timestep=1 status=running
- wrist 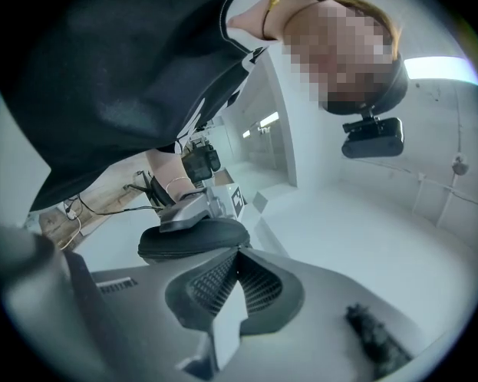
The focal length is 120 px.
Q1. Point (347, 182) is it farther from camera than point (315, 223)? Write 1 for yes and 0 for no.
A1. 1

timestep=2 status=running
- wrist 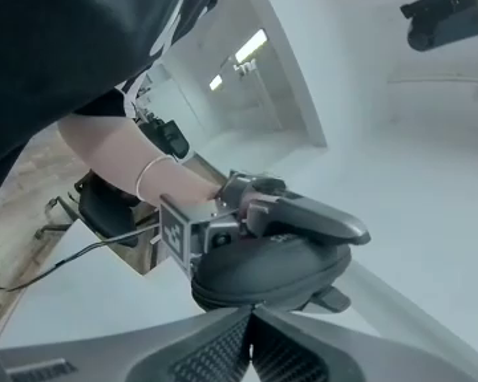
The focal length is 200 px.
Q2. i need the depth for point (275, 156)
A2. 2.66 metres

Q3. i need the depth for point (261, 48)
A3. 2.78 metres

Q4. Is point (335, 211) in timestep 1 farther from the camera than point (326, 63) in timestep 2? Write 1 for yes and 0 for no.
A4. 0

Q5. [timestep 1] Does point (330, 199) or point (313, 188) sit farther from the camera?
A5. point (313, 188)

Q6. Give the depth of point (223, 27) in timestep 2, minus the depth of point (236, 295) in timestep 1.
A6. 2.87 metres

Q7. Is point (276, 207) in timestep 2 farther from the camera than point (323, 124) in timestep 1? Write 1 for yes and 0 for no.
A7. 0

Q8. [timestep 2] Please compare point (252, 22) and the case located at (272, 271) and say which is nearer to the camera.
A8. the case located at (272, 271)

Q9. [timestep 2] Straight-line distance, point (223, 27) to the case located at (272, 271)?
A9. 4.99 metres

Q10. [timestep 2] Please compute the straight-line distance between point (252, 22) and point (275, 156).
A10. 2.35 metres

